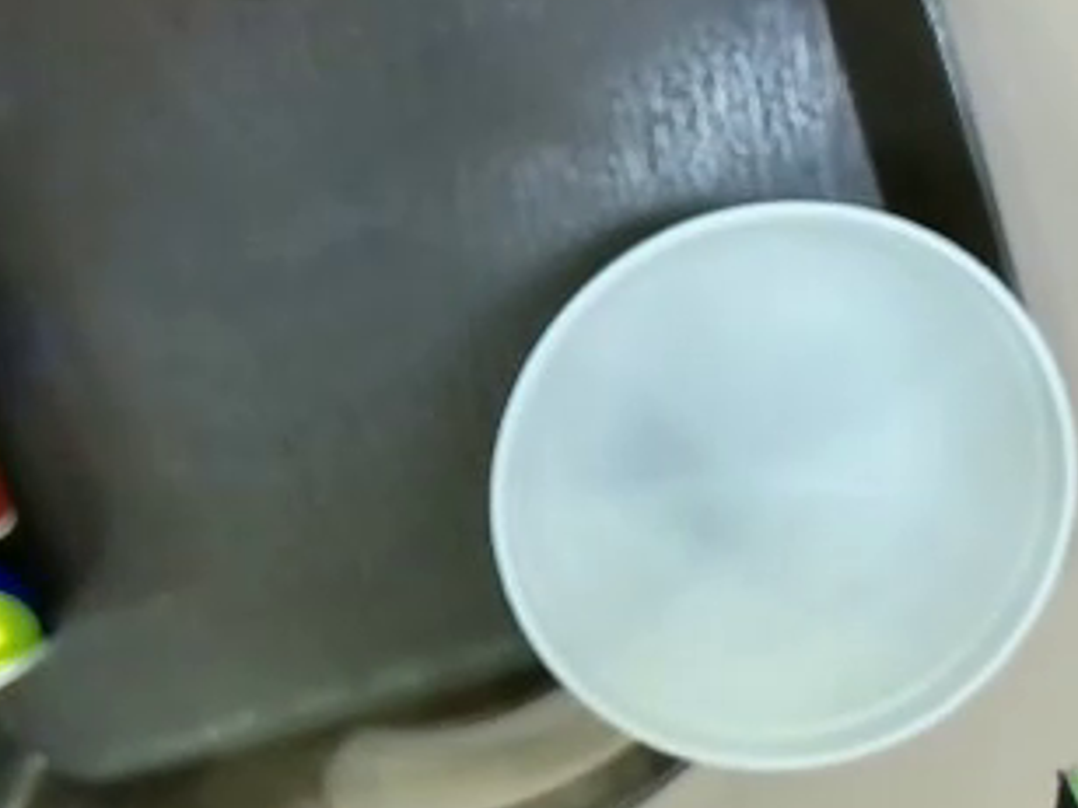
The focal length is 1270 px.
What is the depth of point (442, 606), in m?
0.300
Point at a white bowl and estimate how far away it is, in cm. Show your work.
Location: (785, 452)
Edges: (491, 486), (1076, 486)
Span in the image = 1076 - 491 = 585 px
Real span: about 12.6 cm
Distance from the camera = focal length * real span / span in the image = 1270 * 12.6 / 585 = 27.4 cm
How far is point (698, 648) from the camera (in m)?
0.282
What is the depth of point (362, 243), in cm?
28.2
